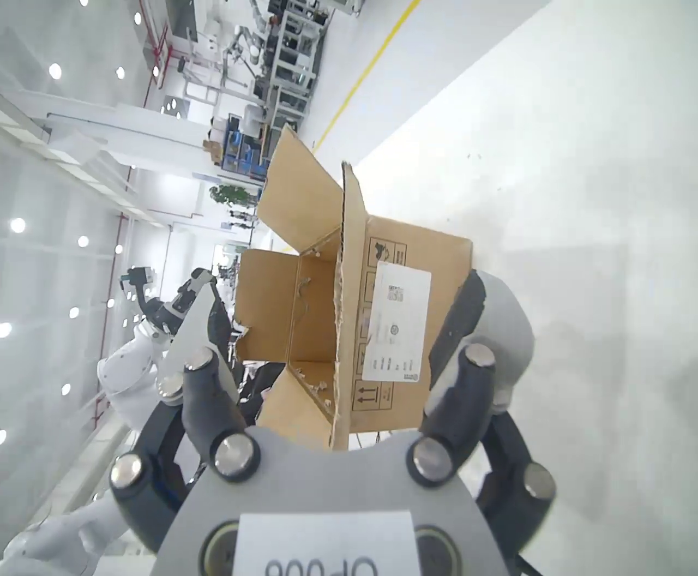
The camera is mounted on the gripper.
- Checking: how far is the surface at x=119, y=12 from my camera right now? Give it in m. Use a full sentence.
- Looking through the camera, the surface at x=119, y=12 is about 4.367 metres away.
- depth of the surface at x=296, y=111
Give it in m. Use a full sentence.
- Measured from the camera, the surface at x=296, y=111 is 4.515 metres away.
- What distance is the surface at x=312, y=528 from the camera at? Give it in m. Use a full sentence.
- In camera coordinates, the surface at x=312, y=528 has a depth of 0.045 metres.
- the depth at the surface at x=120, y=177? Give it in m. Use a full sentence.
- The picture puts the surface at x=120, y=177 at a depth of 5.222 metres.
